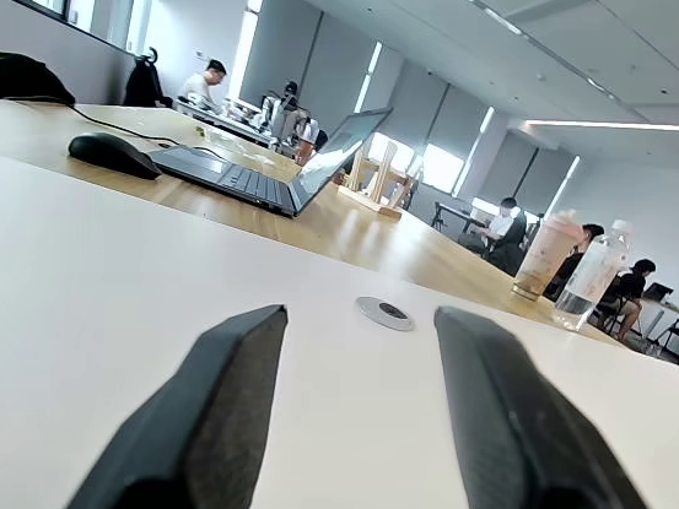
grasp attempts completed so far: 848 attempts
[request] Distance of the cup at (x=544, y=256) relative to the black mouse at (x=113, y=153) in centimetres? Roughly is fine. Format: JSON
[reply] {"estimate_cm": 73}
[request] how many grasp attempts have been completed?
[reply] 848 grasp attempts have been completed so far.
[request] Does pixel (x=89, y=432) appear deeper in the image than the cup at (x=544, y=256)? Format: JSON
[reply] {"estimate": false}
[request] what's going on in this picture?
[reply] a gripper is reaching over a white surface in a bright office, with an open laptop, a mouse and drinks on a wooden table beyond it and people sitting in the background.
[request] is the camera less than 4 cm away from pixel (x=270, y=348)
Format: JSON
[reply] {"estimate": false}
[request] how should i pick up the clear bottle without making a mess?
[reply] grip it gently and keep it upright
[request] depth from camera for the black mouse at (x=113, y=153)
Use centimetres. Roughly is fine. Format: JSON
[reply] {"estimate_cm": 44}
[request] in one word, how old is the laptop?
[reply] unknown
